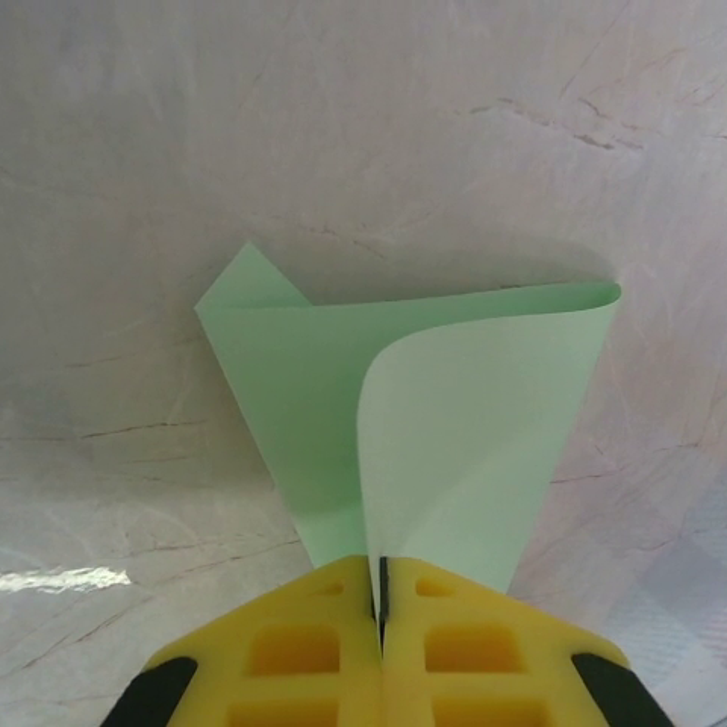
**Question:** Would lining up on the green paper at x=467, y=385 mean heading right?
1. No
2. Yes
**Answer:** 2

